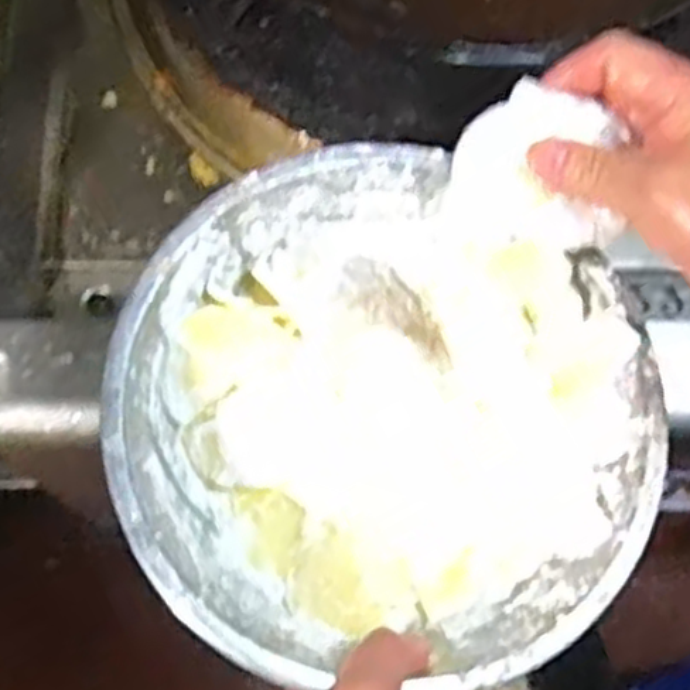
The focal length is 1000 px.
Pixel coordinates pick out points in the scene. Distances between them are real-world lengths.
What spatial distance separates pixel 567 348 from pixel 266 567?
19.2cm

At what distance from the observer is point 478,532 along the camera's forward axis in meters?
0.521

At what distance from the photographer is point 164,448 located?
0.506m

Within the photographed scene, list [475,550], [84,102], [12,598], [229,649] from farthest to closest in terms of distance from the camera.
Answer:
[12,598] > [84,102] > [475,550] > [229,649]

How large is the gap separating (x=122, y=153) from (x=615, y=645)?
1062 millimetres

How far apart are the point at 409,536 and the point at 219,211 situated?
0.636 feet

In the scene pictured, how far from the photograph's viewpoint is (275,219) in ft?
1.734

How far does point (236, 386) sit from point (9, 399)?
0.212m

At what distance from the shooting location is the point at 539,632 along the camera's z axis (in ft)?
1.500

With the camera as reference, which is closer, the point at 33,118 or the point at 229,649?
the point at 229,649

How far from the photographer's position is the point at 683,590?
147.0 cm

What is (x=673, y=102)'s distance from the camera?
0.395 metres

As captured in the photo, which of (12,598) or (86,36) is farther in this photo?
(12,598)

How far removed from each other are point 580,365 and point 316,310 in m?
0.142

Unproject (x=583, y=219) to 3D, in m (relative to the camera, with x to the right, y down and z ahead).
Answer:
(0.102, -0.054, 0.428)

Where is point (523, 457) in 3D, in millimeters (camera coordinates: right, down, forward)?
(94, 59, 525)

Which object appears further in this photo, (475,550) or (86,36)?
(86,36)

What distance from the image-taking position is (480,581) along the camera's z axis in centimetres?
51.3

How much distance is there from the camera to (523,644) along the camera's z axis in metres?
0.455

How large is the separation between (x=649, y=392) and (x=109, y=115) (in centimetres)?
47.6

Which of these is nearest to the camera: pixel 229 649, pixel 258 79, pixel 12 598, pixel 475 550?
pixel 229 649

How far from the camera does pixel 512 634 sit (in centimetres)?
46.5

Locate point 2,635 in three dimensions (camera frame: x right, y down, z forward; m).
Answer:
(-0.493, 0.418, 1.452)
